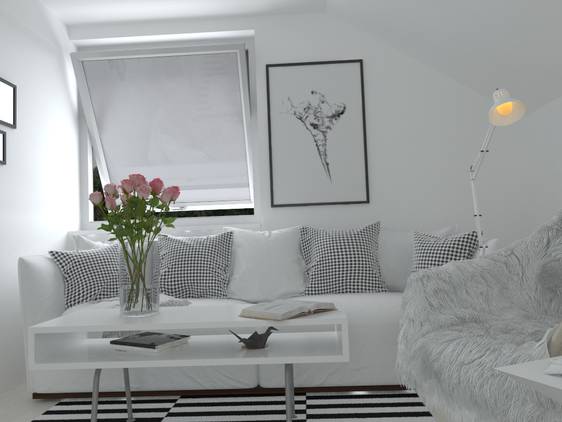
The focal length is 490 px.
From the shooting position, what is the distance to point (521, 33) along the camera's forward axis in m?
2.66

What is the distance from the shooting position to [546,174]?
326cm

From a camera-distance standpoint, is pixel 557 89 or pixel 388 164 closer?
pixel 557 89

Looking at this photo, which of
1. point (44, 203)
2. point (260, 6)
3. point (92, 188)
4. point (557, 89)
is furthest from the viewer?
point (92, 188)

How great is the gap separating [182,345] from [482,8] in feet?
7.58

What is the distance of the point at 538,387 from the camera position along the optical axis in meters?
0.98

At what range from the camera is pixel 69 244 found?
3610mm

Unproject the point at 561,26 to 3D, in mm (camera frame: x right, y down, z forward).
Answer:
(1403, -920, 2432)

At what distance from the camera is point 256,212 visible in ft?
12.3

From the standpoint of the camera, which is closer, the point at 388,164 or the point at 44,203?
the point at 44,203

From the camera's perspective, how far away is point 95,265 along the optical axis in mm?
2902

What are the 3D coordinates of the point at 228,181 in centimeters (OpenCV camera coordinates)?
(-44, -25, 407)

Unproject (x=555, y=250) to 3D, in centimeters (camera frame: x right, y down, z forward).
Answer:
(103, 15, 182)

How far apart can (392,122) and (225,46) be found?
4.41 ft

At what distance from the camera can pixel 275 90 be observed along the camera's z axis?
364cm

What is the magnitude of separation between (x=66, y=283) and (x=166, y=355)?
49.2 inches

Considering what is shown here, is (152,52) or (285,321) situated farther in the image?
(152,52)

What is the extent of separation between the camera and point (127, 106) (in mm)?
3792

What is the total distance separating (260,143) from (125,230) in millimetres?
1840

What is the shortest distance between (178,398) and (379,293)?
125 cm

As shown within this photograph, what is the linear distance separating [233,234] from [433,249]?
129 centimetres

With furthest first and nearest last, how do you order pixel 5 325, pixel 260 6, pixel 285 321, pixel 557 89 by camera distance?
pixel 260 6, pixel 557 89, pixel 5 325, pixel 285 321

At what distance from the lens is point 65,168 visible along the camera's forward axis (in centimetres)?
358
